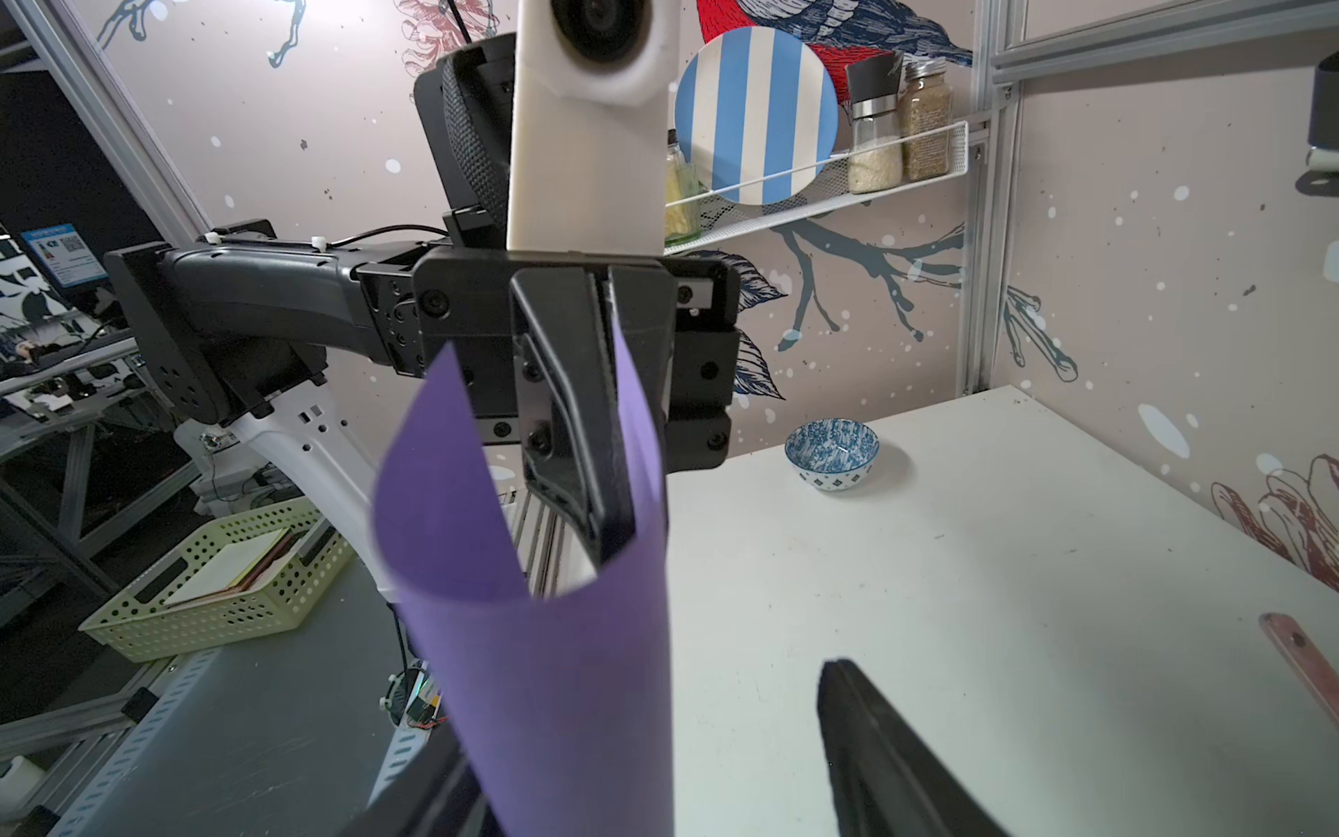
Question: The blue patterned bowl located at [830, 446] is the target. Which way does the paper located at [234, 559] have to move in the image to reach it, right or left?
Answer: right

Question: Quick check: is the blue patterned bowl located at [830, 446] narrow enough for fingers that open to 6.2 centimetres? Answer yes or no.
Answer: no

